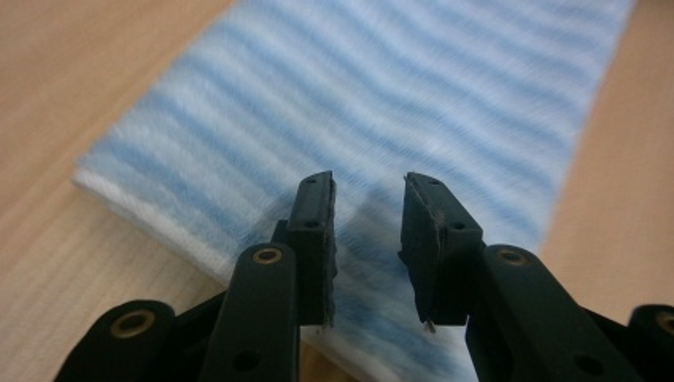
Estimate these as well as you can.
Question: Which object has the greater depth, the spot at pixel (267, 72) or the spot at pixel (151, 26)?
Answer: Farther: the spot at pixel (151, 26)

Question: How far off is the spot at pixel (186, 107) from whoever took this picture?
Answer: I'd say 4.4 inches.

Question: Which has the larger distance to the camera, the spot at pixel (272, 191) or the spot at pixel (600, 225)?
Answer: The spot at pixel (600, 225) is farther.

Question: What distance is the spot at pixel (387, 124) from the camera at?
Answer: Approximately 5.3 inches.

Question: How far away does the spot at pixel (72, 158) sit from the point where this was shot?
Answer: The depth is 5.4 inches.

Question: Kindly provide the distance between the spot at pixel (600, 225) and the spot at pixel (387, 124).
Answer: It's about 4.3 inches.

